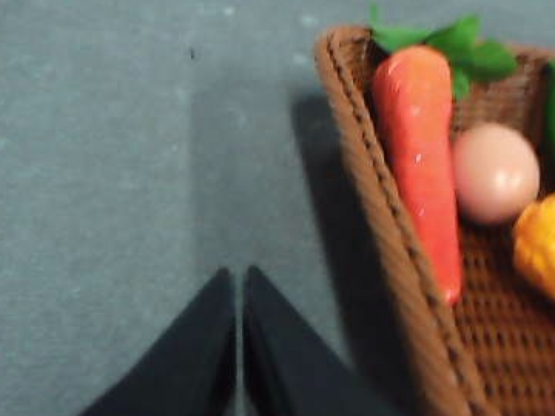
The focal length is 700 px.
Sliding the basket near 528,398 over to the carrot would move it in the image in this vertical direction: up.
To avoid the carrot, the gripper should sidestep left.
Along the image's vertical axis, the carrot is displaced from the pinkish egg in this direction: up.
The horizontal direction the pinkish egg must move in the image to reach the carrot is left.
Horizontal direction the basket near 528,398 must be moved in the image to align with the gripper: left.
